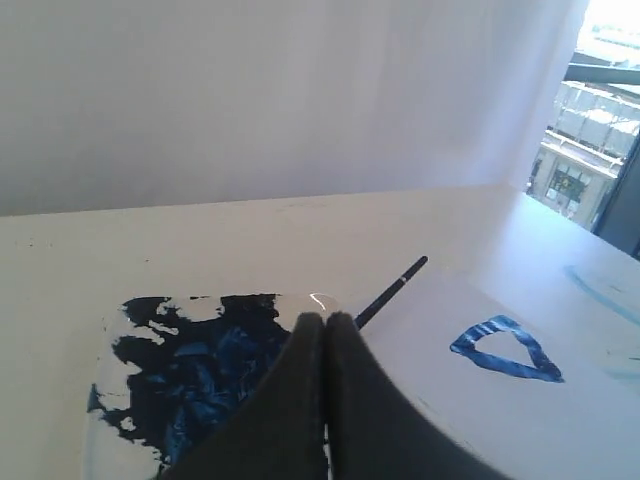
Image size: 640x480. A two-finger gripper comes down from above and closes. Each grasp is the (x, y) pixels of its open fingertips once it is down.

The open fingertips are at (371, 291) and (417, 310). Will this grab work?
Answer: Yes

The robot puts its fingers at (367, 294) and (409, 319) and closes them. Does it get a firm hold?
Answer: Yes

